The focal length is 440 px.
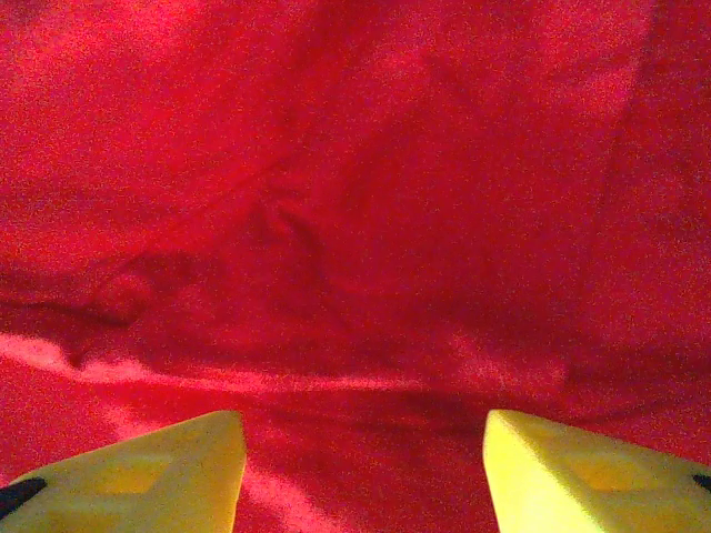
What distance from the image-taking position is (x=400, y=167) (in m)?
0.14

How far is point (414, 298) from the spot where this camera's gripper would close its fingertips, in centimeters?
5.9

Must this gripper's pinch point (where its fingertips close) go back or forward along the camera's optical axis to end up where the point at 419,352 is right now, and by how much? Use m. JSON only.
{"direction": "forward", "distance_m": 0.049}

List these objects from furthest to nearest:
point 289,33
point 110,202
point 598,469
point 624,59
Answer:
point 110,202, point 289,33, point 624,59, point 598,469

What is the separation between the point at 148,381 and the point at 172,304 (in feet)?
0.10

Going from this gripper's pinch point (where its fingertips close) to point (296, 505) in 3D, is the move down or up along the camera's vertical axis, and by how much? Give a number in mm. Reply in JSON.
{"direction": "down", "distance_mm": 45}

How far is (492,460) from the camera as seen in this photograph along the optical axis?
89 millimetres

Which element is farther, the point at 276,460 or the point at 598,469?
the point at 276,460

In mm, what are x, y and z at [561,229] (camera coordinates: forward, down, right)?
(132, -13, 62)

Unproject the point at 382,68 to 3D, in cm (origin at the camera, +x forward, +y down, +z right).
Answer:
(13.9, -6.5, 0.8)

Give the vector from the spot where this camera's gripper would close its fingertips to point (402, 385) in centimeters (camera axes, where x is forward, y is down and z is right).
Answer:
(4.7, 0.3, 1.3)

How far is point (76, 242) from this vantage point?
0.557 ft

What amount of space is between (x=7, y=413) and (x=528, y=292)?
0.688 feet

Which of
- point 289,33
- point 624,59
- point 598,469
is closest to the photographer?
point 598,469

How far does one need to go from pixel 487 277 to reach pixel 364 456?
0.07 meters

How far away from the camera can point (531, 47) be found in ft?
0.42

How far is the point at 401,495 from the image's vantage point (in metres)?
0.14

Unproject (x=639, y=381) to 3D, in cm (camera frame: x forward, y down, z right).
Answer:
(12.7, 3.3, 8.3)

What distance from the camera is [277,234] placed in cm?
15.1

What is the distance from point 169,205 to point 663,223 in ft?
0.53

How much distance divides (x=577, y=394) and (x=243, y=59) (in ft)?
0.50

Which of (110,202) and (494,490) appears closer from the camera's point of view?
(494,490)

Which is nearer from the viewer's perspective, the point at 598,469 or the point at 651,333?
the point at 598,469

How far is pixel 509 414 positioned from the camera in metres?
0.09

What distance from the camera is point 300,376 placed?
148mm

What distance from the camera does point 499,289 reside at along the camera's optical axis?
0.14 m
